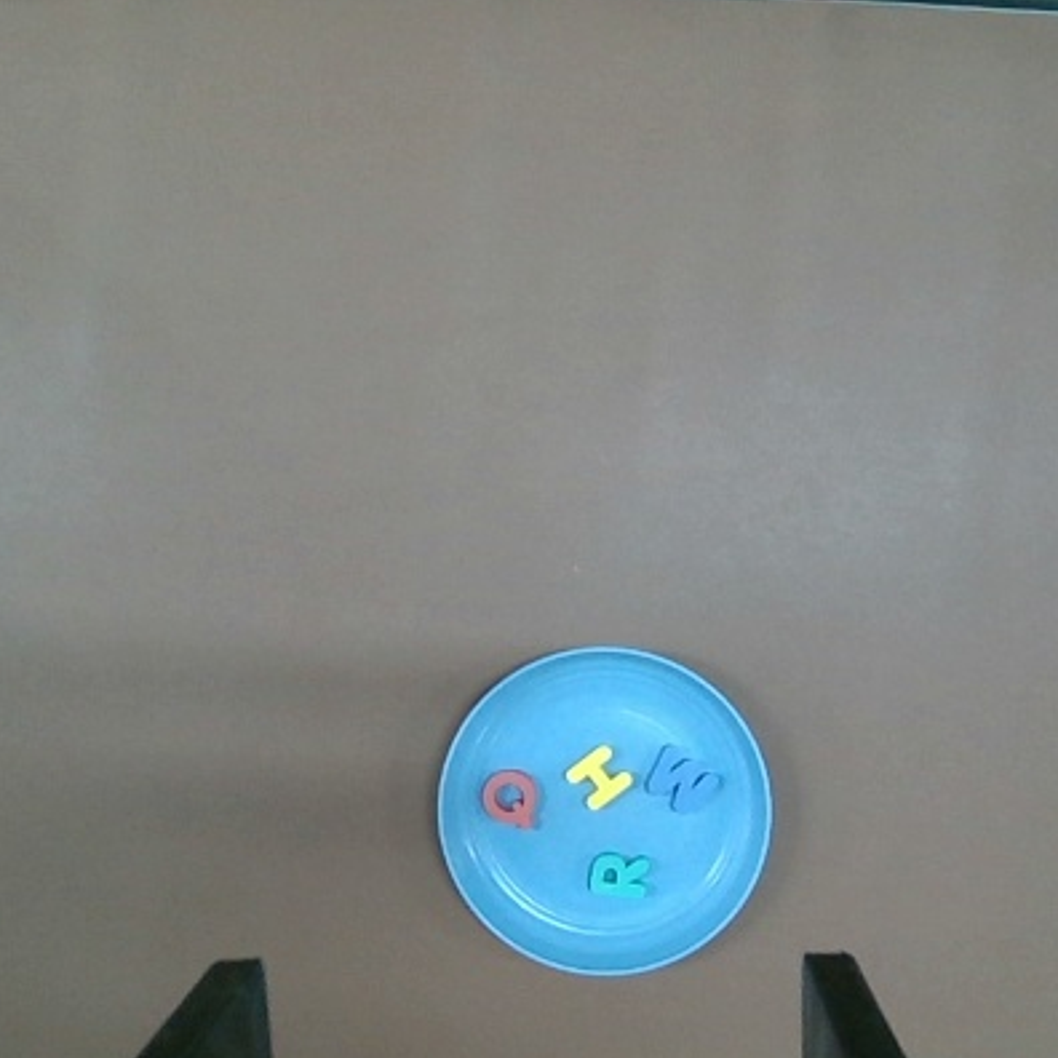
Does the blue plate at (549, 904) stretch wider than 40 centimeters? No
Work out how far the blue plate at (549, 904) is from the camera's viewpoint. 0.633 meters from the camera.
